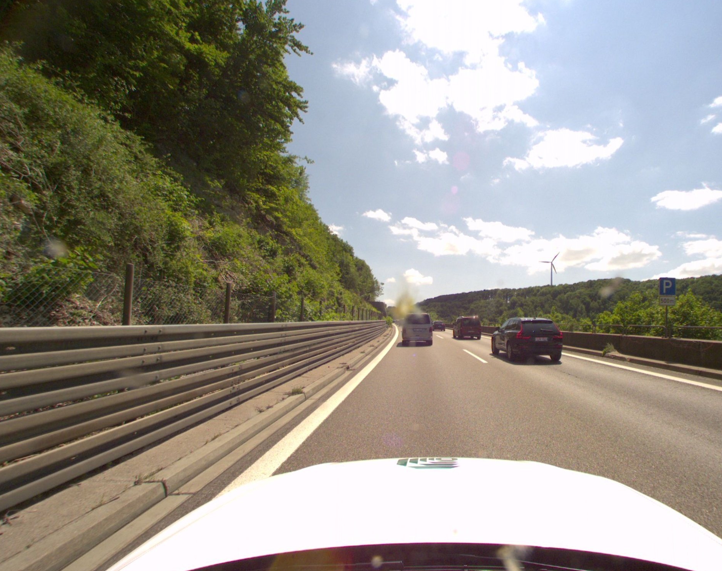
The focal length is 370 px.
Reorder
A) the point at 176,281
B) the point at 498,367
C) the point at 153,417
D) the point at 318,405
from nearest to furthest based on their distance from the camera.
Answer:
the point at 153,417, the point at 318,405, the point at 176,281, the point at 498,367

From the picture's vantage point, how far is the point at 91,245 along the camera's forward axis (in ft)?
27.0

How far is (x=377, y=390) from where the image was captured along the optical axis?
8.12 m

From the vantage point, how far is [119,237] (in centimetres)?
859

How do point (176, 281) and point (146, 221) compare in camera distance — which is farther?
point (176, 281)

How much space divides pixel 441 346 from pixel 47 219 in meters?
16.8

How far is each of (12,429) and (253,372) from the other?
3.93m

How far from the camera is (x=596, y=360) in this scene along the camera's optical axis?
1209 cm

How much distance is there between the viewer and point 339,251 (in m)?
80.7

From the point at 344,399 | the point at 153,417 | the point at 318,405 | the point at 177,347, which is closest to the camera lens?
the point at 153,417

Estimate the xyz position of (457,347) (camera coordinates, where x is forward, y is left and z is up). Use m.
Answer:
(19.55, -5.34, -3.37)

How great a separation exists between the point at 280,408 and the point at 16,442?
11.3 ft

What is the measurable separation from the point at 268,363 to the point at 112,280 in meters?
3.62

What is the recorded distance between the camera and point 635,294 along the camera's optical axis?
2153 centimetres

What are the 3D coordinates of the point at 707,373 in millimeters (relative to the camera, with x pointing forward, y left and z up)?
(7919, -8712, -2157)

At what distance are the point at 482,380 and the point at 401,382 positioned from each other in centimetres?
197

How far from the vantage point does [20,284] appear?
6.69 meters

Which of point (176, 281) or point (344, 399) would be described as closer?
point (344, 399)

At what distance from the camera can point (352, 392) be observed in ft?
26.1

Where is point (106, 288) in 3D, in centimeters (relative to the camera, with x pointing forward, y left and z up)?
(851, 500, -11)

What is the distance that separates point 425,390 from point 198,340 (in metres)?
4.55

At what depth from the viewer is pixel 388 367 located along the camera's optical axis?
1226 cm
